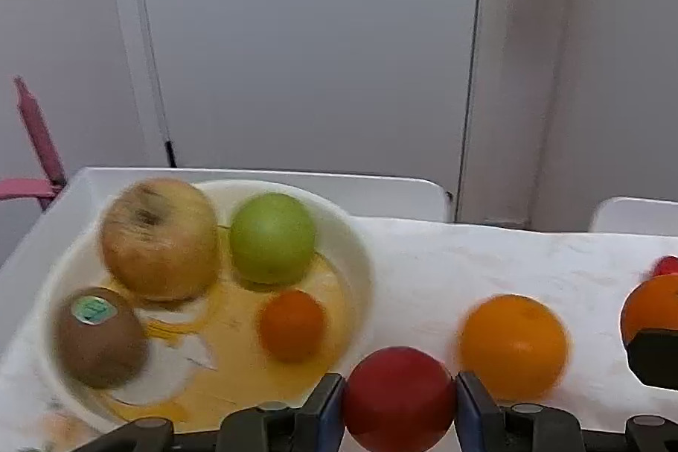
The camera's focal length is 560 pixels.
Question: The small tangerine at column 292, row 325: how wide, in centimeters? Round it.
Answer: Approx. 4 cm.

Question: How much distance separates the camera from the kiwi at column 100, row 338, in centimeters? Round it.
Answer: Approx. 24 cm.

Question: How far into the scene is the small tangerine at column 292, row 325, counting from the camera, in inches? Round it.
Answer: Approx. 11 in.

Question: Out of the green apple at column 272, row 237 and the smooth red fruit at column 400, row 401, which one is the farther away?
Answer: The green apple.

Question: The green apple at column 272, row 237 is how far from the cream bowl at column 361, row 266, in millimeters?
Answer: Approx. 53 mm.

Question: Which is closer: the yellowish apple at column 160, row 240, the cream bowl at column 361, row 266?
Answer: The yellowish apple.

